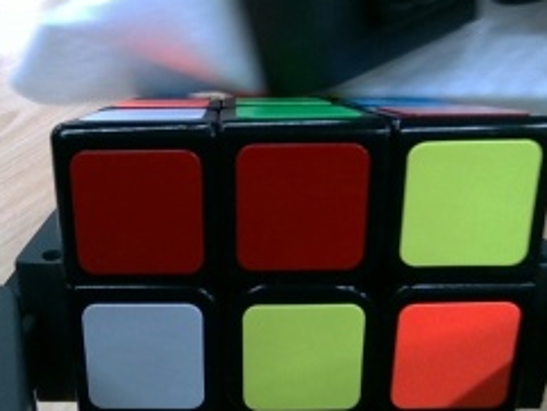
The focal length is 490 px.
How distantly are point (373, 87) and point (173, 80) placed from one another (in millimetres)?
39

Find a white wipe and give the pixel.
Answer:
(169, 21)

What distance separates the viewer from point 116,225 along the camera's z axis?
0.063m

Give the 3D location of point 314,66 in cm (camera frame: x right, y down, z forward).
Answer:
(0.7, -2.4, 8.6)

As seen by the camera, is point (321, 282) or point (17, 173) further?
point (17, 173)

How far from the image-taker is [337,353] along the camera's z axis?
71mm

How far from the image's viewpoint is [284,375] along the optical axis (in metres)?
0.071

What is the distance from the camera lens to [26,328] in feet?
0.234

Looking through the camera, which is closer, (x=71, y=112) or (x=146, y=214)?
(x=146, y=214)

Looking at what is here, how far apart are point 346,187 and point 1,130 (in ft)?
0.848

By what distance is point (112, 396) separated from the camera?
70mm

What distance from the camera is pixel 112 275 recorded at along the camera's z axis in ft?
0.214

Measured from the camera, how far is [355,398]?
7.3 cm

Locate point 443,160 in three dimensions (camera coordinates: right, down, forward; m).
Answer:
(0.021, -0.006, 0.064)

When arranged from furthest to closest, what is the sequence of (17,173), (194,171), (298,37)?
(17,173) → (298,37) → (194,171)

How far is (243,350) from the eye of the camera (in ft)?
0.229

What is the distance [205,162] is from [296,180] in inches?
0.46

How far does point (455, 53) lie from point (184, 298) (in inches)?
2.75

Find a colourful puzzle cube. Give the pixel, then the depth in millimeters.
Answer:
[300,271], 67 millimeters
